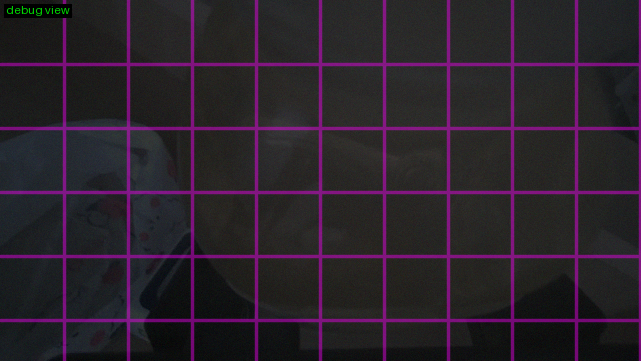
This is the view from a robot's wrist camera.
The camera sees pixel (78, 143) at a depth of 16.1 in.
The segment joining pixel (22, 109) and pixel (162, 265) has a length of 15.1 in.
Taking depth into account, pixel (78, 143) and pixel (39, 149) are 1.5 in apart.
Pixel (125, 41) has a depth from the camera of 25.3 in.
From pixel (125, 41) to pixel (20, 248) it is 17.5 in.
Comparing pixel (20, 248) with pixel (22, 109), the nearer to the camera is pixel (20, 248).
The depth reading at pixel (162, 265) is 14.1 in.
